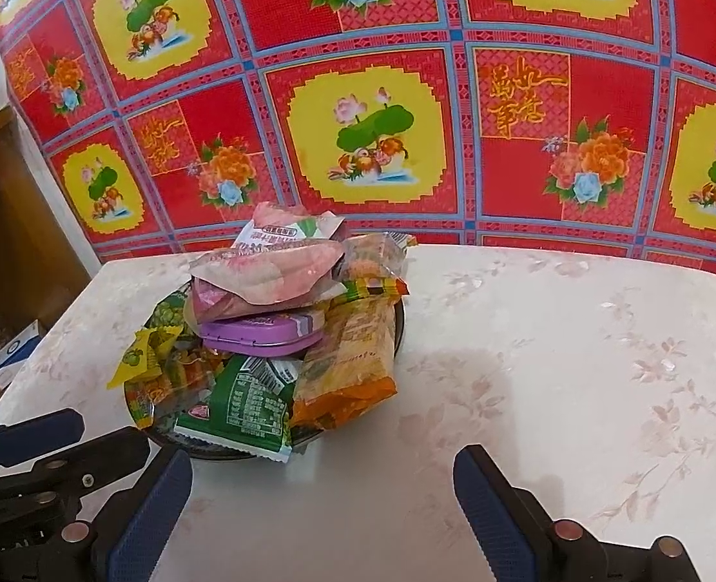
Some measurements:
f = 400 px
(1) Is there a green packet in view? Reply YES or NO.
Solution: YES
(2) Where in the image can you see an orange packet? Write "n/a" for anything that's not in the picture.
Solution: (x=353, y=362)
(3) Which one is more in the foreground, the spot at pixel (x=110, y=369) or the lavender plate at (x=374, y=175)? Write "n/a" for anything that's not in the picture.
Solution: n/a
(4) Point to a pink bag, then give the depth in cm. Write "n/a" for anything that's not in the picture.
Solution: (x=269, y=275), 16.5 cm
